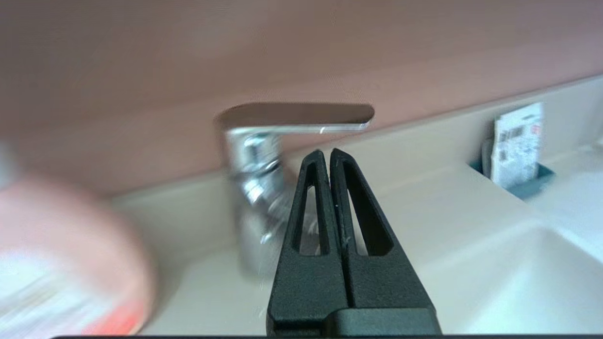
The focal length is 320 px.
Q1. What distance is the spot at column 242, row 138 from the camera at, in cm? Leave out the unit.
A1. 21.8

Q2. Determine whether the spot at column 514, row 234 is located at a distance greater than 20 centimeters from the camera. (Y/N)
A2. Y

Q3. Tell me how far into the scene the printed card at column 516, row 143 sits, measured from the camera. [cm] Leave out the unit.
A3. 41.4

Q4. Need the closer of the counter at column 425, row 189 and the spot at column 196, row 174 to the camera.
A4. spot at column 196, row 174

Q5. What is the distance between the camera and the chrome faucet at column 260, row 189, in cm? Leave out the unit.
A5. 23.6

